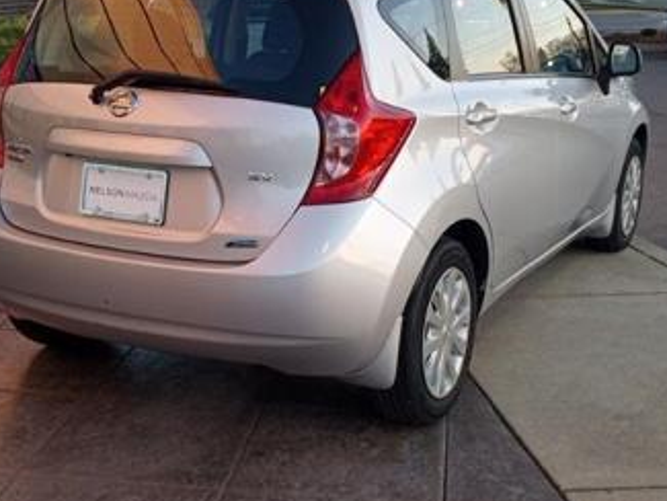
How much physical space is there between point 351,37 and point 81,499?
5.69 feet

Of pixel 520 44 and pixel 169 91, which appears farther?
pixel 520 44

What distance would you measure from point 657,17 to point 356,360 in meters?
28.8

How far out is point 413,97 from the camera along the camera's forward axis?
4.03 m

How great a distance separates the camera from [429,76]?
4.20 meters

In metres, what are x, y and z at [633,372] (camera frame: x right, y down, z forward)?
(1.25, 0.51, 4.92)

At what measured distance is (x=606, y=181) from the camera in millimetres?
6205

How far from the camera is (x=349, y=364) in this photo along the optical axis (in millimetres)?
3883

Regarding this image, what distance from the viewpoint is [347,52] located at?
383cm

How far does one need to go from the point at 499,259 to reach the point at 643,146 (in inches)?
104

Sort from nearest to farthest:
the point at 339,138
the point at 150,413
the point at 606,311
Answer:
the point at 339,138, the point at 150,413, the point at 606,311

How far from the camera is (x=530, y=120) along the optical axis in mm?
4996

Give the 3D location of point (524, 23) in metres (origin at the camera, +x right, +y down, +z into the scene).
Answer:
(0.84, -1.00, 5.23)

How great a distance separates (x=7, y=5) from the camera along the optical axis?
48.8ft

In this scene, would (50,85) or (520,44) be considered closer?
(50,85)

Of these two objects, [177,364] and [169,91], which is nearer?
[169,91]

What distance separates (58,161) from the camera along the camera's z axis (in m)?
4.07

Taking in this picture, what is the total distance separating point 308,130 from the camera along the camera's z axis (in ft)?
12.2

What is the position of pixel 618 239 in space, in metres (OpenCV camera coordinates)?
(1.64, -0.06, 6.79)

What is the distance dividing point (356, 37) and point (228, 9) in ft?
1.45

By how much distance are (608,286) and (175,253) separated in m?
3.07

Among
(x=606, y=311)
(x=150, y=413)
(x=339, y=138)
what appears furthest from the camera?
(x=606, y=311)

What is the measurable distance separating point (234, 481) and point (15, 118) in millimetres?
1522
